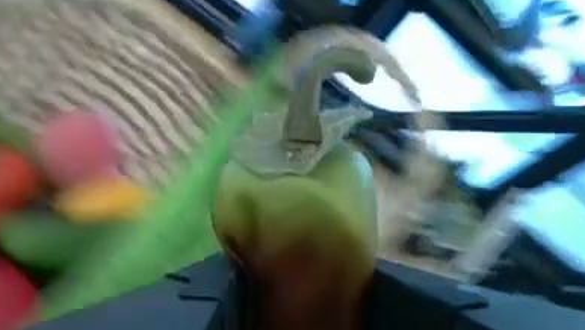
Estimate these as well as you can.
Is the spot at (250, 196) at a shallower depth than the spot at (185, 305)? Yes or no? No
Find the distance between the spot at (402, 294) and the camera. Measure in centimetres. 8.5 cm
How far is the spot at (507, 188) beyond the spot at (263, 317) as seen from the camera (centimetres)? 61.0 cm
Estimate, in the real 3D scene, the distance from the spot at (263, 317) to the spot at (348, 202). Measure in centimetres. 2.9 cm
